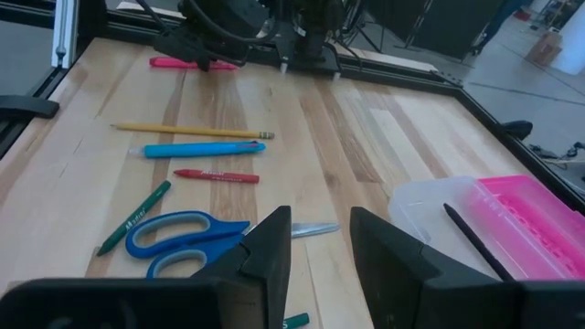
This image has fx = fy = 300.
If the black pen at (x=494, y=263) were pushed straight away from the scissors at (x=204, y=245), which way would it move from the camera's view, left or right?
Right
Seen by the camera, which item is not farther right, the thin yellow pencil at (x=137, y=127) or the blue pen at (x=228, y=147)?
The thin yellow pencil
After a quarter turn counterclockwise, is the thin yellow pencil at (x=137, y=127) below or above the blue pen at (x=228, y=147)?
Below
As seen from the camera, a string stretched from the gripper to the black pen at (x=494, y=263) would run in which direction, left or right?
Right
